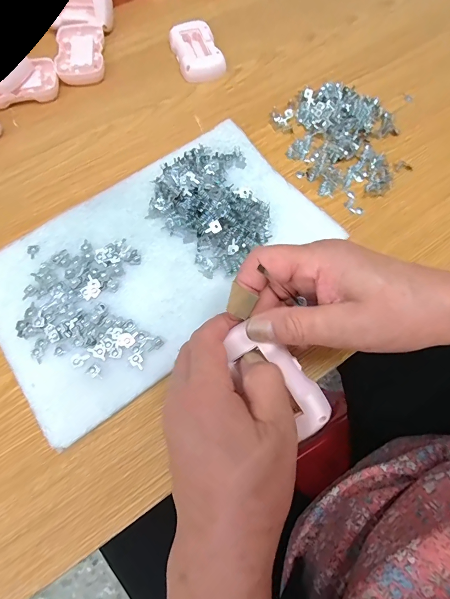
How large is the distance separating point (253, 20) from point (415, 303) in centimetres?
48.1

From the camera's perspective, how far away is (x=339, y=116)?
37.9 cm

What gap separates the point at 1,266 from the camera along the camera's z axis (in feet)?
1.010

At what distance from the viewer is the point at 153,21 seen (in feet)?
1.477

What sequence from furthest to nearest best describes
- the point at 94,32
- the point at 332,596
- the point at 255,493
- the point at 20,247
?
the point at 94,32 → the point at 20,247 → the point at 332,596 → the point at 255,493

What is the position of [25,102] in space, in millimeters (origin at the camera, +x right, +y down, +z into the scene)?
(-231, -227, 390)

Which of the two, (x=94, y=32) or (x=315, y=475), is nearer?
(x=94, y=32)

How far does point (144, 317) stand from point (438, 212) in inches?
12.32

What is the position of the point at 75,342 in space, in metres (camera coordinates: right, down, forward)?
(-0.125, 0.036, 0.283)

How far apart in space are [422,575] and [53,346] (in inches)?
12.01

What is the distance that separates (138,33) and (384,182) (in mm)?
372

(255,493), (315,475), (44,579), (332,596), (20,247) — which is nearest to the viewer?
(255,493)

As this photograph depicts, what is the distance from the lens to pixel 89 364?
0.278 m

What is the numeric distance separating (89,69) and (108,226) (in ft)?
0.737

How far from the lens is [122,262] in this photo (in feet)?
1.017

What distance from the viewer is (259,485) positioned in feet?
0.565

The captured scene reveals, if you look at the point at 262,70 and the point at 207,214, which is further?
the point at 262,70

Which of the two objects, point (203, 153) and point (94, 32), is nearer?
point (203, 153)

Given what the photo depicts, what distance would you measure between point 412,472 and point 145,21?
0.608 m

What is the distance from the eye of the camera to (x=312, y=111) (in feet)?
1.264

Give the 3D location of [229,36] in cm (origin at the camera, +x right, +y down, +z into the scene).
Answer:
(0.7, -34.5, 44.1)

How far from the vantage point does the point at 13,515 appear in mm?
251

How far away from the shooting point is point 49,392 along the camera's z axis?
26.9cm
